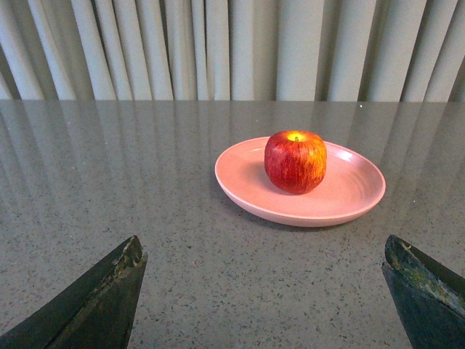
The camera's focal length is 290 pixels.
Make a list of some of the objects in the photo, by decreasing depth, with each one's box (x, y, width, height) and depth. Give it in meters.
- white curtain: [0, 0, 465, 102], 0.686 m
- pink plate: [215, 137, 171, 90], 0.342 m
- red apple: [264, 130, 63, 64], 0.296 m

